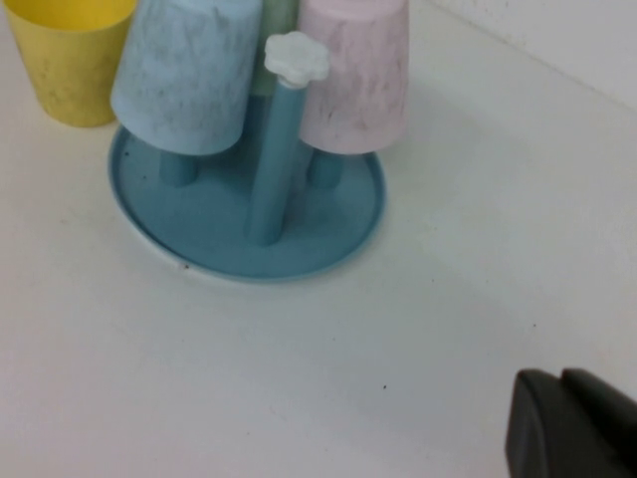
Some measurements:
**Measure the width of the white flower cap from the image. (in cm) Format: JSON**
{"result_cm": 3.1}

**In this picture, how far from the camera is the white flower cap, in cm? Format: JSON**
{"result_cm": 28.3}

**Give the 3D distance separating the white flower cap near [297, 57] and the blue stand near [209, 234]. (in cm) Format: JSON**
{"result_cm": 14.1}

